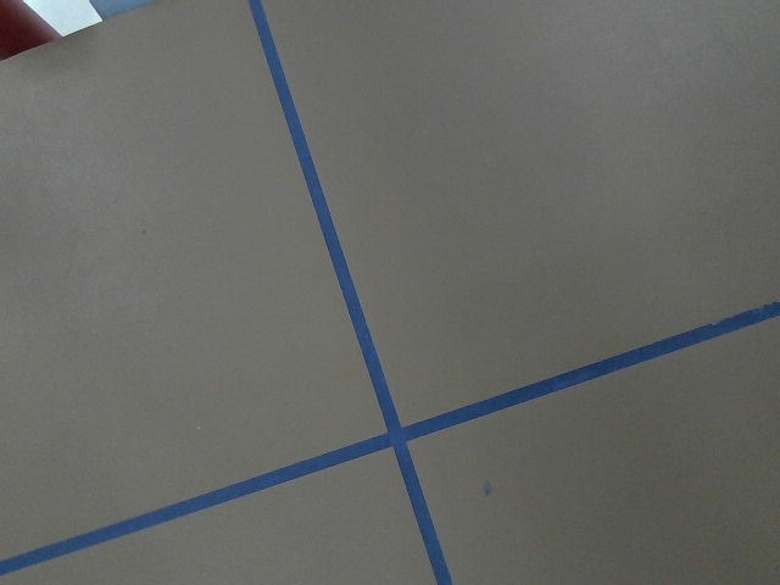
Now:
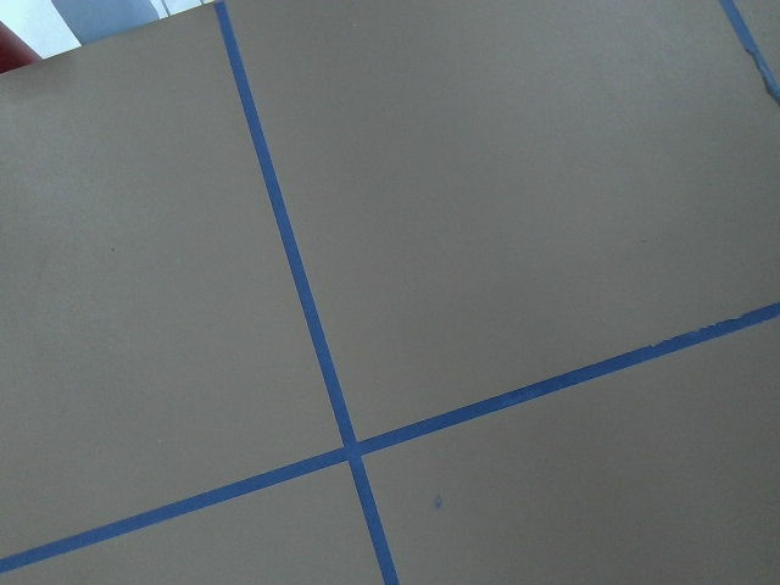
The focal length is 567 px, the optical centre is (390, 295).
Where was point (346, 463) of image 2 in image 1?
[391, 450]
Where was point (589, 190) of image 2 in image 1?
[642, 160]
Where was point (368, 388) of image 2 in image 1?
[412, 371]
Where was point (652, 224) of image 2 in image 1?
[711, 195]
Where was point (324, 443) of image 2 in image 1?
[367, 428]
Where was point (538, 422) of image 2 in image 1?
[591, 405]
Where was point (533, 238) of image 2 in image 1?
[583, 212]
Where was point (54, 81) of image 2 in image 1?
[77, 58]
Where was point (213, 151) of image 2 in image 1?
[244, 128]
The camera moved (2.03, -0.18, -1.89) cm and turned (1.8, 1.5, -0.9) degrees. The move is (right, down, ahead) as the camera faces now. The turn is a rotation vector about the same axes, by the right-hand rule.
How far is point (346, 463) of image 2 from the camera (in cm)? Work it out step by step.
Same point in image 1: (391, 450)
Lens distortion: small
With the camera's turn undone = (391, 450) rotated by (-1.8, -1.5, 0.9) degrees = (373, 469)
Disparity in x = 373 - 346 = 27 px
Pixels from centre = 373 - 390 = -17 px
Depth = (focal length × move right - pixels from centre × move ahead) / disparity = (567 × 2.03 - (-17) × (-1.89)) / 27 = (1151.01 - 32.13) / 27 = 1118.88 / 27 = 41.4 cm
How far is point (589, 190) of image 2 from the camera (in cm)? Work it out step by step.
Same point in image 1: (642, 160)
Lens distortion: small
With the camera's turn undone = (642, 160) rotated by (-1.8, -1.5, 0.9) degrees = (625, 184)
Disparity in x = 625 - 589 = 36 px
Pixels from centre = 625 - 390 = 235 px
Depth = (focal length × move right - pixels from centre × move ahead) / disparity = (567 × 2.03 - 235 × (-1.89)) / 36 = (1151.01 - (-444.15)) / 36 = 1595.16 / 36 = 44.3 cm
